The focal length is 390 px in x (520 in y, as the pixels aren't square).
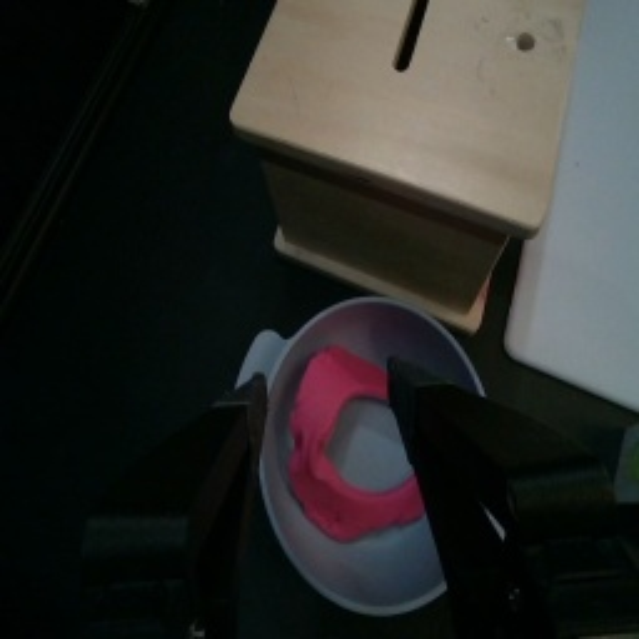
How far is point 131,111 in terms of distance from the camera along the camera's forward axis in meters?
0.399

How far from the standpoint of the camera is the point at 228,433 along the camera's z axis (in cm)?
9.8

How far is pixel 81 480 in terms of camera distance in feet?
1.026

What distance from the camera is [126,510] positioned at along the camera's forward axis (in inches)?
2.82

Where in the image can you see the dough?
[320, 430]

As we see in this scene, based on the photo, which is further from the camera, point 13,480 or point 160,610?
point 13,480

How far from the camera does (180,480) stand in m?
0.079

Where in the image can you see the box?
(413, 113)

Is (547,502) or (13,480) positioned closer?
(547,502)

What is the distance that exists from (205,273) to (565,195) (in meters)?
0.287

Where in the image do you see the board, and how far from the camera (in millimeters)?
[587,250], 270 millimeters

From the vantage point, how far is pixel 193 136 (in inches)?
14.91

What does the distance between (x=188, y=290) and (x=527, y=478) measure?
0.311 meters

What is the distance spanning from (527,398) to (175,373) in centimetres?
26.9

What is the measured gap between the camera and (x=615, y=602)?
65 mm

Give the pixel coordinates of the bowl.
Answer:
[378, 590]

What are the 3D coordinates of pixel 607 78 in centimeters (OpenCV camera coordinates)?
(22.1, -14.3, 29.8)

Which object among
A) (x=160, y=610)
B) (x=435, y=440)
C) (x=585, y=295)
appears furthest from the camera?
(x=585, y=295)

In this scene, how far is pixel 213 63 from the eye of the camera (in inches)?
15.73

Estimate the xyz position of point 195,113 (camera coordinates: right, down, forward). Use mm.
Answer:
(-125, -158, 386)

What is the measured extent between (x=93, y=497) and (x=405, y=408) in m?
0.289
